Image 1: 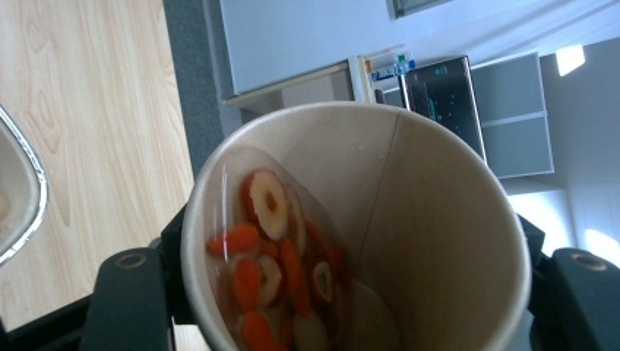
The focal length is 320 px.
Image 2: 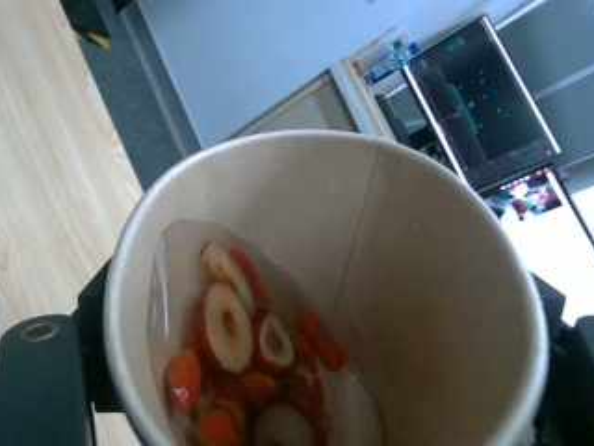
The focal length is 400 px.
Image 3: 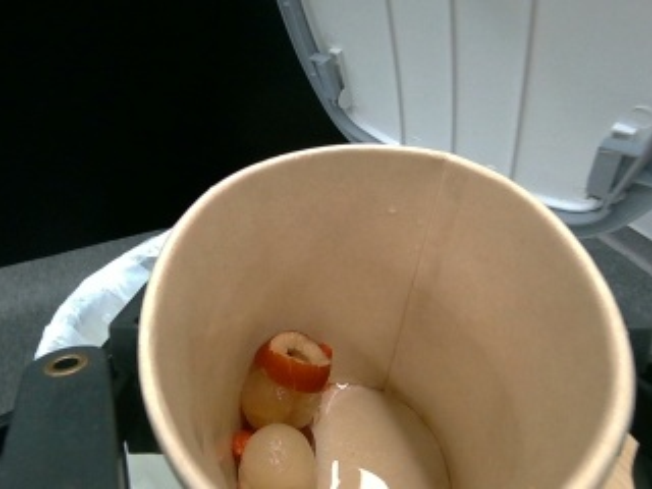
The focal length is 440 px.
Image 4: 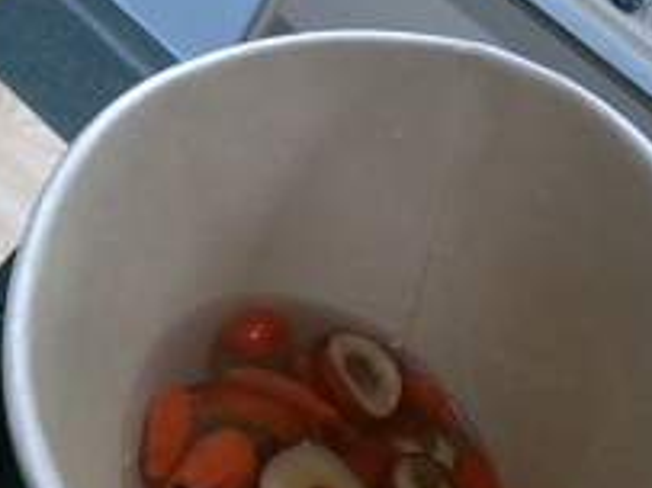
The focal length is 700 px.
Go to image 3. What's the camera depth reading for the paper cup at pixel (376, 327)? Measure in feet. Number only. 0.5
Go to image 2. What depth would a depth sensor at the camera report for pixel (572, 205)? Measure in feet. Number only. 4.9
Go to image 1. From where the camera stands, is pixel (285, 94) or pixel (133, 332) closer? pixel (133, 332)
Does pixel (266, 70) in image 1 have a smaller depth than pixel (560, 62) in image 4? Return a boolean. false
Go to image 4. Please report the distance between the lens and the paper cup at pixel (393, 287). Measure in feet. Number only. 0.4
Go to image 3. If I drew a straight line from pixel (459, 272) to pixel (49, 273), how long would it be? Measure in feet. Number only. 5.4
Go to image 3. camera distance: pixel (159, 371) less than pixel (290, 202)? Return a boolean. true
